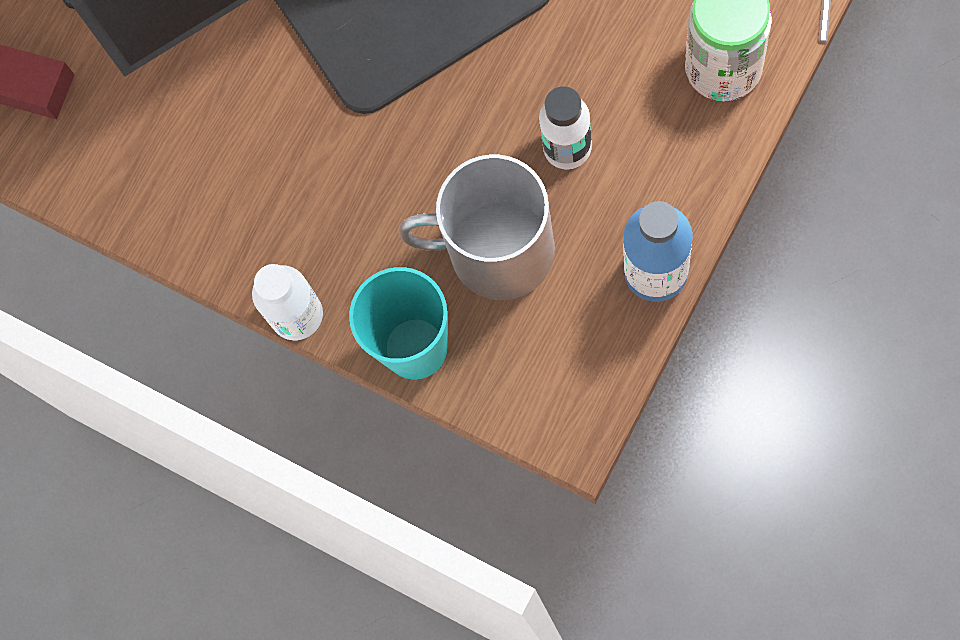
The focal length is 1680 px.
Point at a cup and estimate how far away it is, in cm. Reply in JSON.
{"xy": [401, 321], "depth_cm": 142.7}
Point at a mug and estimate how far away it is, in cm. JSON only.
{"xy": [491, 226], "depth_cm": 144.6}
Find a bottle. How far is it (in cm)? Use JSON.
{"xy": [287, 301], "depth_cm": 136.0}
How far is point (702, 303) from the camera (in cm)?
219.3
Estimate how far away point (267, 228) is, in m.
1.467
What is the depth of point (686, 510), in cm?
212.6
